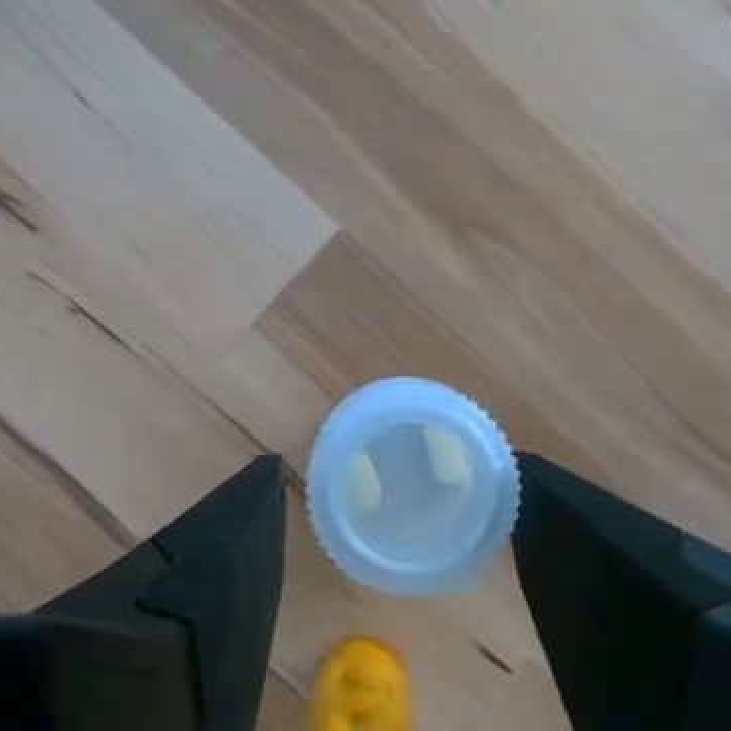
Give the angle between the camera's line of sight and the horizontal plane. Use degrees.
Approx. 88°
